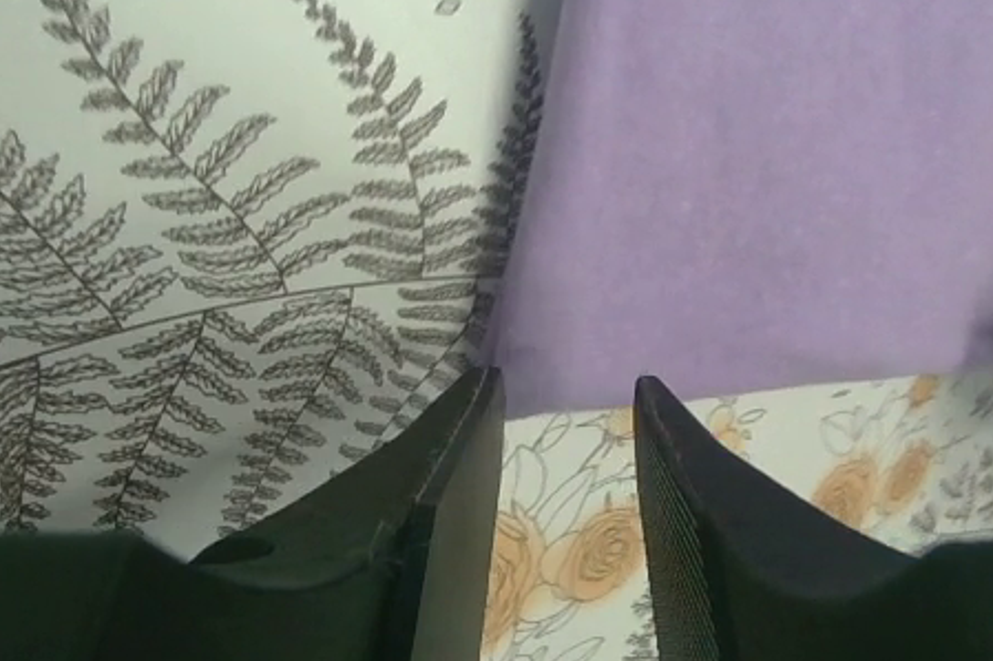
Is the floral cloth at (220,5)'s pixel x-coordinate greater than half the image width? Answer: no
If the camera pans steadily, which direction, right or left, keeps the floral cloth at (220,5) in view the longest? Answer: left
